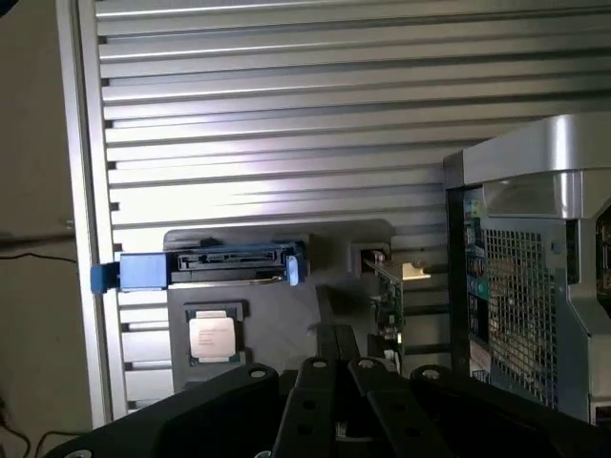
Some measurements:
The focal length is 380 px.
Tell me the distance from the viewpoint to the disk at (x=229, y=265).
A. 211 mm
B. 417 mm
A. 211 mm
So how far away from us is the spot at (x=145, y=117) in this picture?
A. 734 mm
B. 180 mm
C. 1480 mm
D. 364 mm
D. 364 mm
Need depth of the spot at (x=532, y=15) from the camera.
A. 355 mm
B. 171 mm
C. 247 mm
D. 119 mm
A. 355 mm
How far into the scene is the spot at (x=19, y=419), counting from the camera?
A. 2010 mm
B. 3043 mm
C. 1327 mm
C. 1327 mm
Could you estimate how far the spot at (x=130, y=296) is from the camera?
A. 185 mm
B. 745 mm
C. 1497 mm
D. 371 mm
D. 371 mm
I'm trying to figure out if the spot at (x=312, y=191) or the spot at (x=41, y=395) is closer to the camera. Which?
A. the spot at (x=41, y=395)
B. the spot at (x=312, y=191)
B. the spot at (x=312, y=191)
The spot at (x=121, y=250) — depth?
A. 790 mm
B. 370 mm
B. 370 mm
